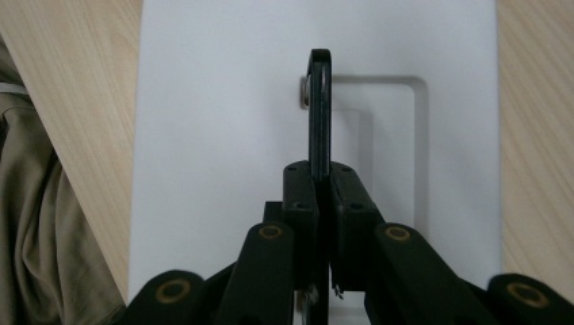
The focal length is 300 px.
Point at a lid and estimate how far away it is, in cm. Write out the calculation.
Pixel: (224, 136)
Opposite edges: (134, 150), (497, 150)
Size in pixels = 497 - 134 = 363 px
Actual size ~ 22.5 cm
Depth = focal length * actual size / size in pixels = 300 * 22.5 / 363 = 18.6 cm
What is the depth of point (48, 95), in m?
0.19
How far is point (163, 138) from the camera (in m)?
0.19
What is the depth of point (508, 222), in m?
0.17
